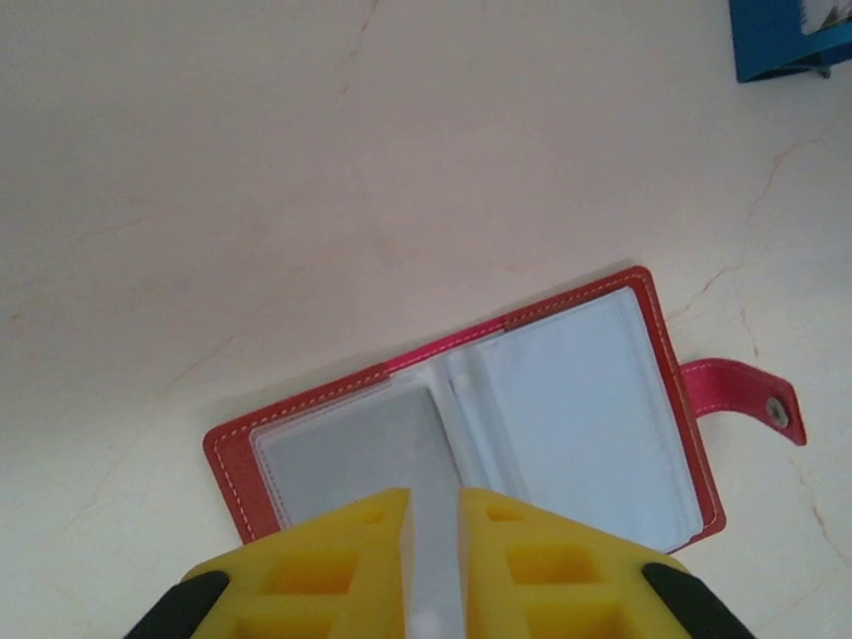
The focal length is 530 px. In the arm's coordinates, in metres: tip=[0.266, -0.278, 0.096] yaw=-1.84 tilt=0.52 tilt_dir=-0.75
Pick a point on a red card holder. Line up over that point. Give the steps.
Red card holder: pixel (559, 320)
Going straight down, the gripper lands at: (373, 430)
Gap right in the picture ≈ 0.065 m
Gap up in the picture ≈ 0.035 m
Picture right, in the arm's axes = (cos(yaw), sin(yaw)) = (cos(-1.84), sin(-1.84)) = (-0.266, -0.964)
Picture up, in the arm's axes = (-sin(yaw), cos(yaw)) = (0.964, -0.266)
Move = gap right × picture right + gap up × picture up = 0.065 × (-0.266, -0.964) + 0.035 × (0.964, -0.266) = (0.016, -0.072) m
Goal = tip + move = (0.266, -0.278) + (0.016, -0.072) = (0.282, -0.350) m
Length of the move = √(0.016² + (-0.072)²) = 0.074 m
Lined up to begin with (within 0.02 m)? 0.074 ≥ 0.02, so no
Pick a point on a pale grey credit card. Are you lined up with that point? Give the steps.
Pale grey credit card: pixel (435, 466)
Going straight down, the gripper lands at: (373, 430)
Gap right in the picture ≈ 0.020 m
Gap up in the picture ≈ -0.013 m
Picture right, in the arm's axes = (cos(yaw), sin(yaw)) = (cos(-1.84), sin(-1.84)) = (-0.266, -0.964)
Picture up, in the arm's axes = (-sin(yaw), cos(yaw)) = (0.964, -0.266)
Move = gap right × picture right + gap up × picture up = 0.020 × (-0.266, -0.964) + (-0.013) × (0.964, -0.266) = (-0.018, -0.016) m
Goal = tip + move = (0.266, -0.278) + (-0.018, -0.016) = (0.248, -0.294) m
Length of the move = √((-0.018)² + (-0.016)²) = 0.024 m
Lined up (within 0.02 m)? 0.024 ≥ 0.02, so no
